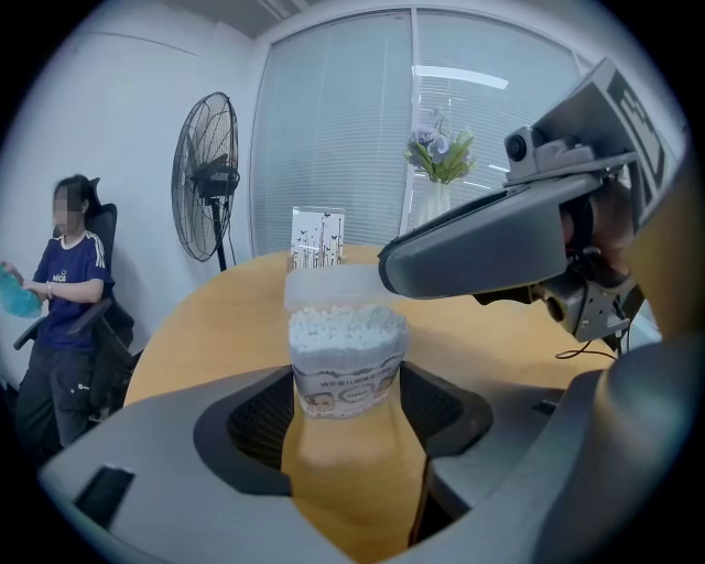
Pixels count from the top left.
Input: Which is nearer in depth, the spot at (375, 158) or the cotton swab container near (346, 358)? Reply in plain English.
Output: In this photo, of the spot at (375, 158) and the cotton swab container near (346, 358), the one closer to the camera is the cotton swab container near (346, 358).
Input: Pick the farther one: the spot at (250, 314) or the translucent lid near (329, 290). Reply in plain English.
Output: Seen from the camera, of the spot at (250, 314) and the translucent lid near (329, 290) the further one is the spot at (250, 314).
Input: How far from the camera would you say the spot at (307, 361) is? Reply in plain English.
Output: The distance from the camera to the spot at (307, 361) is 7.4 centimeters.
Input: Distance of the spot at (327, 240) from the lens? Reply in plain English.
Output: The camera is separated from the spot at (327, 240) by 28.8 centimeters.
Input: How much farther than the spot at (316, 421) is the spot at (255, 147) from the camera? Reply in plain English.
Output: Relative to the spot at (316, 421), the spot at (255, 147) is further back by 81.5 centimeters.
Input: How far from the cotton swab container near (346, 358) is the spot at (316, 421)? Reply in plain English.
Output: In the real scene, the spot at (316, 421) and the cotton swab container near (346, 358) are separated by 7.1 centimeters, point to point.
